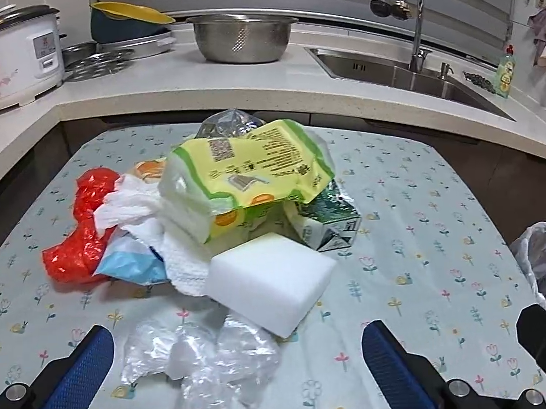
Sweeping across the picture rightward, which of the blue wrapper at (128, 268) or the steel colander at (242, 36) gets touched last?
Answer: the steel colander
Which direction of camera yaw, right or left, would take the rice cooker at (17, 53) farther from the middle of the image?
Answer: right
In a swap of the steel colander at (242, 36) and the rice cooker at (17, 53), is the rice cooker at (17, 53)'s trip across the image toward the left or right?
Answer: right
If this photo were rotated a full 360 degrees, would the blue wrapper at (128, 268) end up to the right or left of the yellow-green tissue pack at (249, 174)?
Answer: left
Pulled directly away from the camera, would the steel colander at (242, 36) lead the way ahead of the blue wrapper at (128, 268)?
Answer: yes
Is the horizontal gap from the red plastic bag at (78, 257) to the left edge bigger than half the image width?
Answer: no
